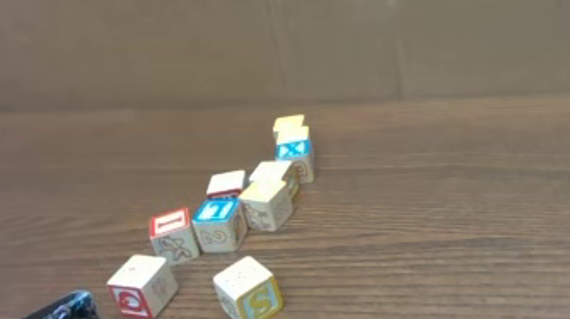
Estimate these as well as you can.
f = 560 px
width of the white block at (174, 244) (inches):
1.2
